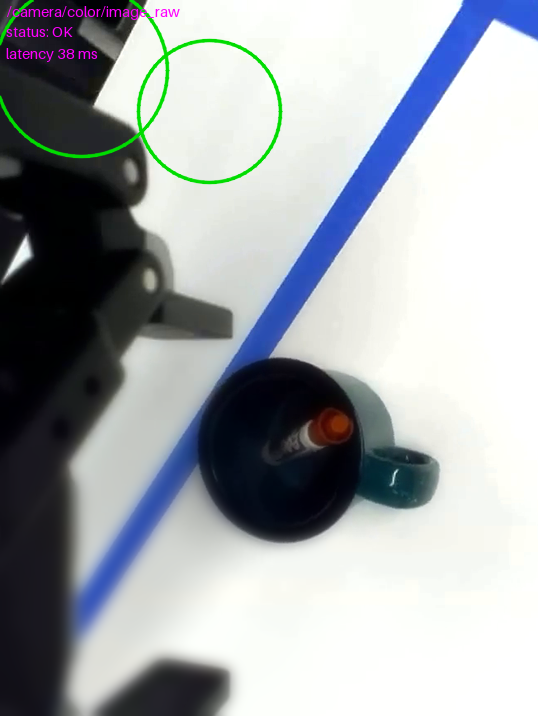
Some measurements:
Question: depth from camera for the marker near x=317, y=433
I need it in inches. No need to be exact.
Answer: 13

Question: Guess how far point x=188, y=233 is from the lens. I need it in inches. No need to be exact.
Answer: 19

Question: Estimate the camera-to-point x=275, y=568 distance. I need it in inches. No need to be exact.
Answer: 17

